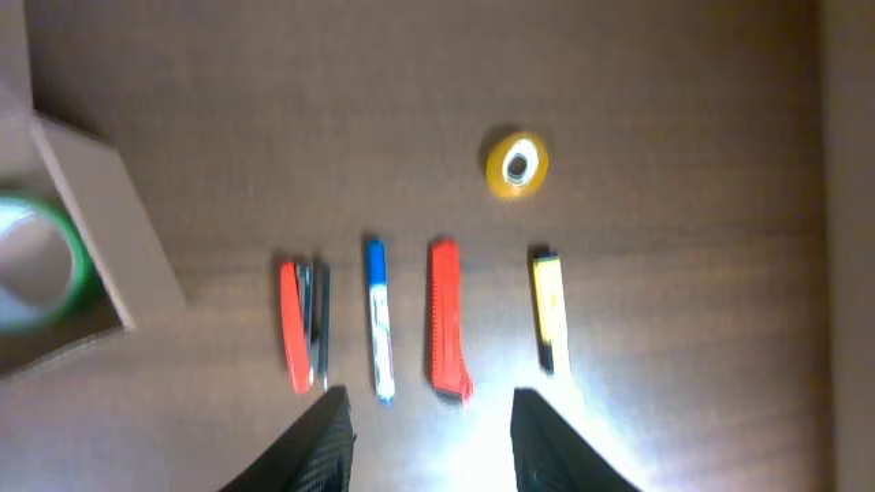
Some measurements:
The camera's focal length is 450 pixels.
Measured in 3D, the distance from the yellow highlighter at pixel (544, 264) to the smaller amber tape roll at pixel (517, 161) is 10.0 cm.
The yellow highlighter at pixel (544, 264) is at a depth of 41.6 cm.
Going straight from the blue pen at pixel (384, 376) to the green tape roll at pixel (47, 265) covers 27.9 cm.
Side to side, the width of the smaller amber tape roll at pixel (517, 161) is about 6.1 cm.
